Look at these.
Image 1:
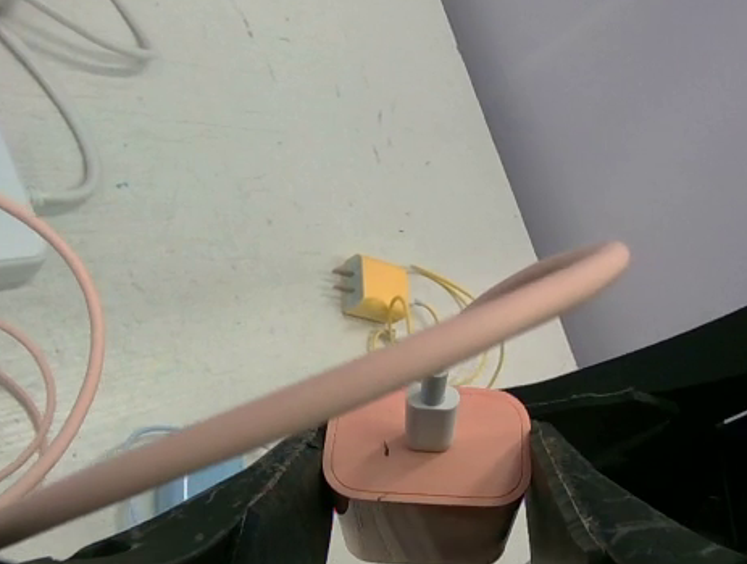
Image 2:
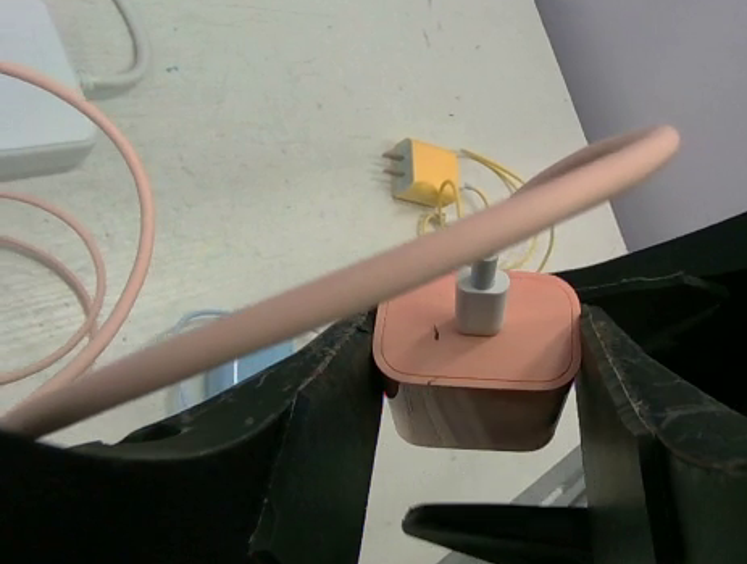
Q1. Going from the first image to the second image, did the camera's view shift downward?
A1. yes

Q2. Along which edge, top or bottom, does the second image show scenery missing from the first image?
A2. bottom

